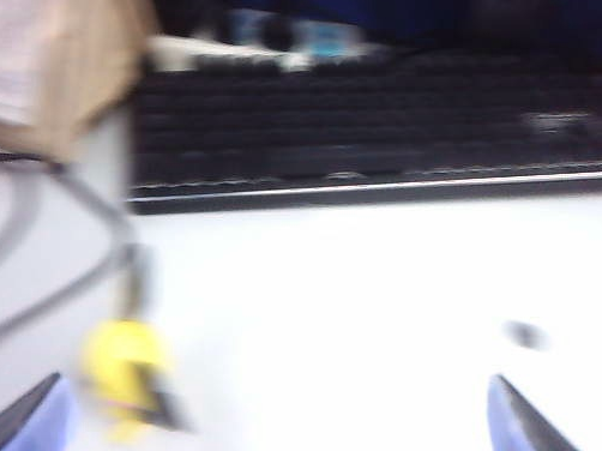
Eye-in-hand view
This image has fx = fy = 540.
left or right to line up w/ the dark coin seen at column 523, row 334?
=> right
How far ahead of the fingertips, in the direction they point, is the dark coin seen at column 523, row 334 in centimeters?
=> 15.1
Approach-axis distance from fingertips to the doll seen at column 128, row 372, please. Answer in centimeters.
=> 7.3
Checking alignment with the doll seen at column 128, row 372: does the arm go left or right?
=> left
